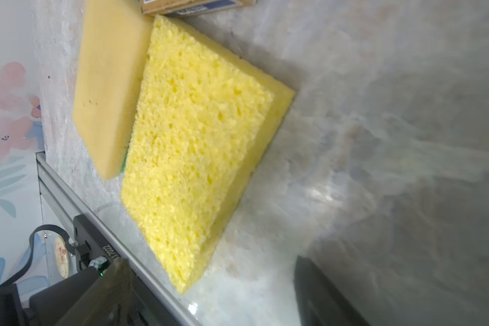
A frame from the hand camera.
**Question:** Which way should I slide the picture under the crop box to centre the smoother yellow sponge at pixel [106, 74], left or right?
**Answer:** Right

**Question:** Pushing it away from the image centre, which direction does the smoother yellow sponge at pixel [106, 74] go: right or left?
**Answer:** Left

